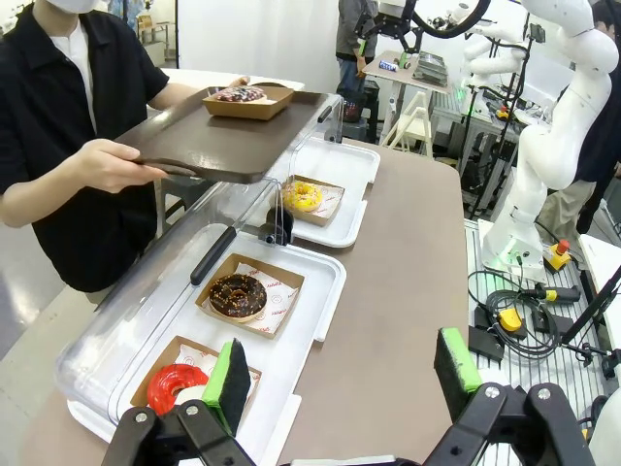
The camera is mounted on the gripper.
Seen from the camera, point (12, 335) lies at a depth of 128.2cm.
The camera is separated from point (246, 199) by 48.7cm.
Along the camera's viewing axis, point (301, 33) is 280.2cm out.
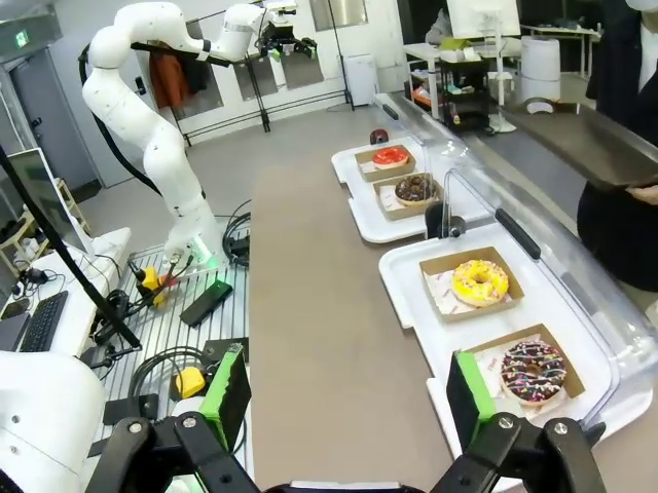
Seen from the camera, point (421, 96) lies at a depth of 332.8cm.
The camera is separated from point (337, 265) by 72.9cm.
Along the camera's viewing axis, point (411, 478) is 39.8cm out.
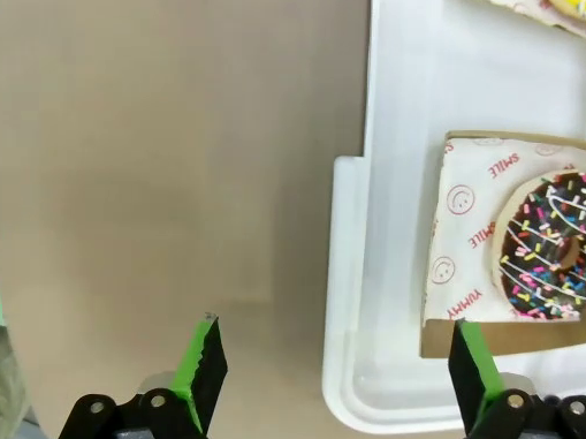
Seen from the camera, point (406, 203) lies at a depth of 23.5cm.
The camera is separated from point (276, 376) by 28.1cm.
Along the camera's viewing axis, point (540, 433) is 8.4cm out.
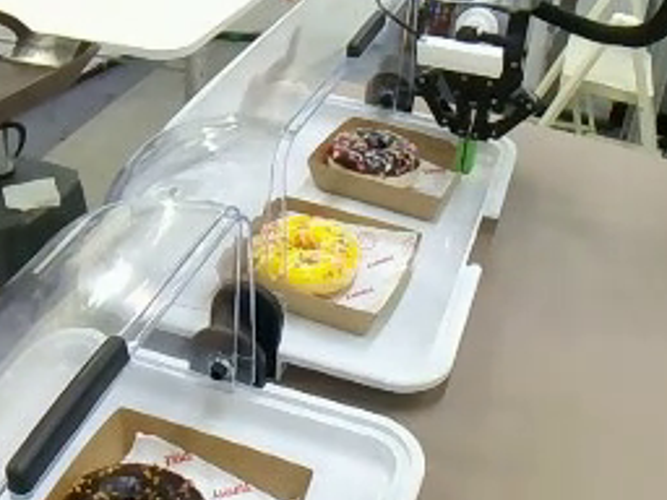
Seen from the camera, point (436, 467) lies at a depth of 64.6cm.
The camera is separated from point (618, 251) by 91.2cm.
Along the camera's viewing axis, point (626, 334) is 79.8cm out.
